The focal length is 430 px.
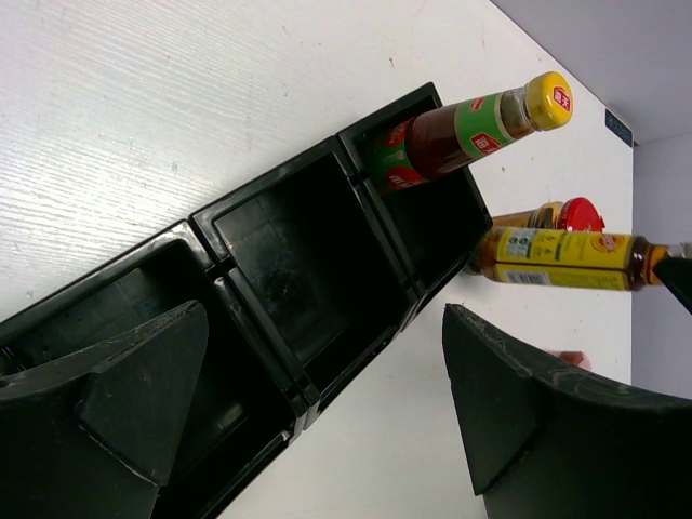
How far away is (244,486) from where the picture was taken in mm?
275

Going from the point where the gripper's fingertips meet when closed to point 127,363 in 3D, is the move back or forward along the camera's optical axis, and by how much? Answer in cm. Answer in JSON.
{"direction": "back", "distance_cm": 5.5}

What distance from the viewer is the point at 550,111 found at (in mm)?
247

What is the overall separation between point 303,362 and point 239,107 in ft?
0.702

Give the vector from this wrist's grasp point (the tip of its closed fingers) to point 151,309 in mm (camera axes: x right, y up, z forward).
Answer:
(-122, -15, 140)

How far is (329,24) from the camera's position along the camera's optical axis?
0.398m

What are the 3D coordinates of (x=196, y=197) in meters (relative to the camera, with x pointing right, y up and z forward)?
(-0.106, 0.050, 0.317)

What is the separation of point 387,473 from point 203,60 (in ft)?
1.296

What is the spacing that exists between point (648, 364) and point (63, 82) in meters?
0.910

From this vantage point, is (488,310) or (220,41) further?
(488,310)

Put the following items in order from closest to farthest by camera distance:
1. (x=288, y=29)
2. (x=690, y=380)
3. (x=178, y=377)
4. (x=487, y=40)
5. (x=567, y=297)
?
(x=178, y=377)
(x=288, y=29)
(x=487, y=40)
(x=567, y=297)
(x=690, y=380)

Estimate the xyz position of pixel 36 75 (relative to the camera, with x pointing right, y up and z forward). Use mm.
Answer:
(-190, 119, 264)

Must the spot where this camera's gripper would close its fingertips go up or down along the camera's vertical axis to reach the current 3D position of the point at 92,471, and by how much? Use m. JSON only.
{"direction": "down", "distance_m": 0.024}

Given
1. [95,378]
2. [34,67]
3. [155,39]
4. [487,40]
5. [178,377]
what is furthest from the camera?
[487,40]

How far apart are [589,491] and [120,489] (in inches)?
3.61

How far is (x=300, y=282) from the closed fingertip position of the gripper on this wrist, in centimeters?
21.0

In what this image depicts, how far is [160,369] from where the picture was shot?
0.366 feet

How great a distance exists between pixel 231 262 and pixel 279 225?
0.110 metres

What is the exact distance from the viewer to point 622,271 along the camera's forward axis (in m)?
0.271

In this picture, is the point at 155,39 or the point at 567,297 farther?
the point at 567,297

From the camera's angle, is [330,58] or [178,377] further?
[330,58]

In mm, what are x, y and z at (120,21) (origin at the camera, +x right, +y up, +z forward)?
(-152, 170, 294)

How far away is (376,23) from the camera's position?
1.419 feet

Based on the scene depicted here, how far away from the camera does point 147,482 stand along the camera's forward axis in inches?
4.12

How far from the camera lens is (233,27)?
1.123 feet

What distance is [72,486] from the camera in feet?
0.251

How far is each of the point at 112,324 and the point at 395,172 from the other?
23.5 centimetres
